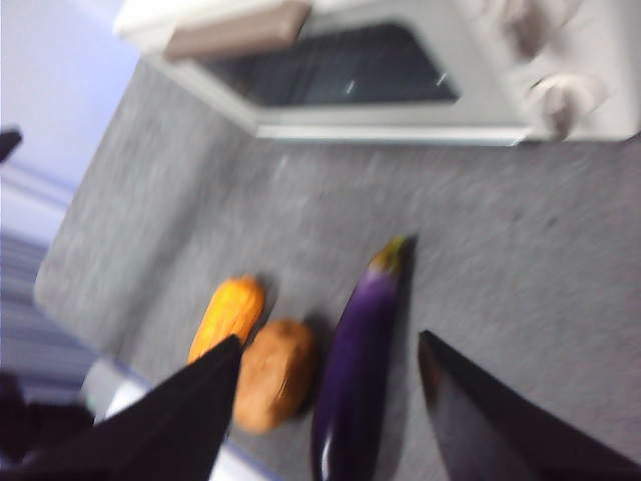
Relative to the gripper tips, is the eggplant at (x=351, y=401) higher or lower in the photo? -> lower
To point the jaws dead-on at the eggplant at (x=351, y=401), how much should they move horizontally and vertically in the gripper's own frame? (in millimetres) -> 15 millimetres to the right, 148 millimetres down
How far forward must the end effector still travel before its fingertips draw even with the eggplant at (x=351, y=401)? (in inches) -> approx. 6 inches
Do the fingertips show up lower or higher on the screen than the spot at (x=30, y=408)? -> higher
